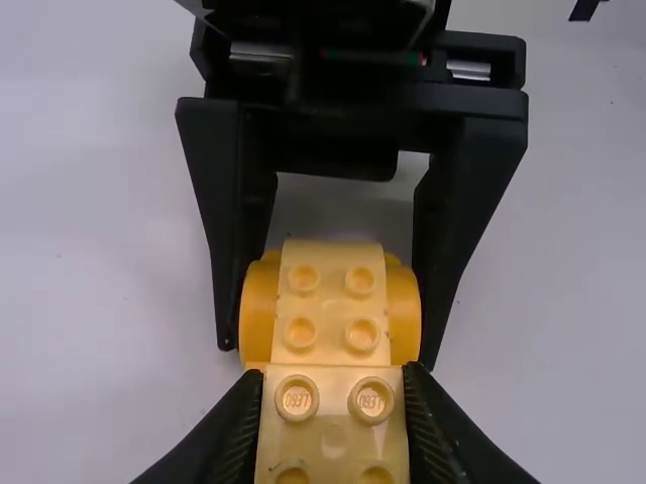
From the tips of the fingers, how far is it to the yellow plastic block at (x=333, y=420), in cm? About 0.9 cm straight-line.
